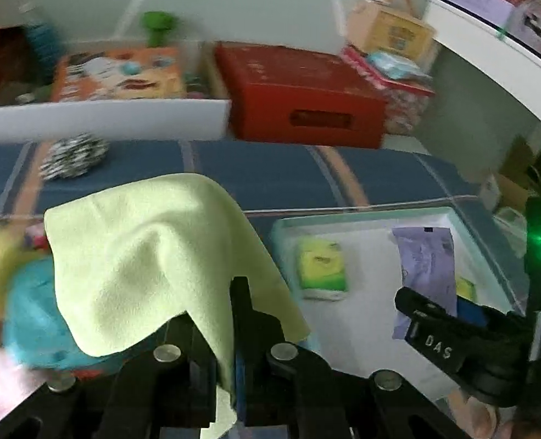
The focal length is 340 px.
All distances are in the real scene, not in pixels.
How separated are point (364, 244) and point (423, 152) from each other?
54.2cm

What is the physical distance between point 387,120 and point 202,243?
2.619 ft

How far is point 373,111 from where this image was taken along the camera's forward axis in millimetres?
677

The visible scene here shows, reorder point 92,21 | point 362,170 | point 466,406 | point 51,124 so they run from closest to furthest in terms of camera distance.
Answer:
point 466,406
point 51,124
point 362,170
point 92,21

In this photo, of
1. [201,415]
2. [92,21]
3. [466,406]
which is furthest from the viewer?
[92,21]

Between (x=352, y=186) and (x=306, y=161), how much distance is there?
80 mm

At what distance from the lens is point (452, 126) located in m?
1.191

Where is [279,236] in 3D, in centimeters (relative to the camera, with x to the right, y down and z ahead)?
(1.0, 1.7, 34.9)

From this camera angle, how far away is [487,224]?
1.703 ft

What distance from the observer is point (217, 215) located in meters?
0.120

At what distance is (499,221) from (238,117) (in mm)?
685

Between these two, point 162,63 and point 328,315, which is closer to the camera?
point 328,315

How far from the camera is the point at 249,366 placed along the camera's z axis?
0.249 feet

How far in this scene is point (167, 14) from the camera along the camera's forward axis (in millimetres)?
591

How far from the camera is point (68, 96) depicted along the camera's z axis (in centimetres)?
46.4

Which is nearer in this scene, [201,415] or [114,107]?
[201,415]

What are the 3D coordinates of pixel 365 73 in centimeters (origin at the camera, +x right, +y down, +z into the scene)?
(24.2, -34.6, 74.6)

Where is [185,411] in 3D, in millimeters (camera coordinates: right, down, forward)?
(-17, 44, 66)

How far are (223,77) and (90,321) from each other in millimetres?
656

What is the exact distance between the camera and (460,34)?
65.3 cm

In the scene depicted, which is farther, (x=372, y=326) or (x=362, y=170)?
(x=362, y=170)

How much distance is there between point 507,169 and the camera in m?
1.536

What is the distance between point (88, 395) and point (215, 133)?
509 millimetres
